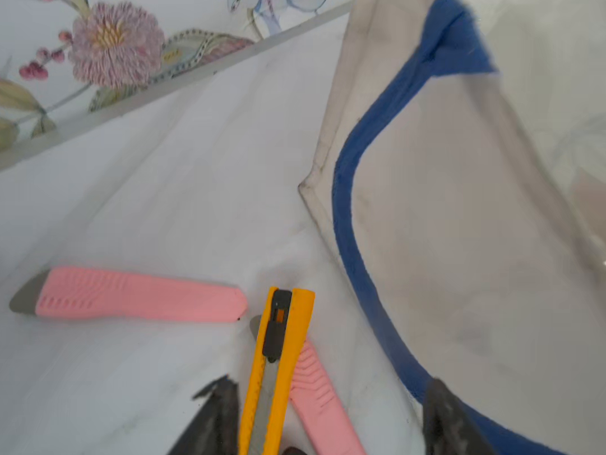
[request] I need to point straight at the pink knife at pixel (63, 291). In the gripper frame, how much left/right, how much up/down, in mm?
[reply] left: 189; down: 92
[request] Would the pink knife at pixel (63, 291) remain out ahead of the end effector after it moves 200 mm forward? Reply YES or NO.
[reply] NO.
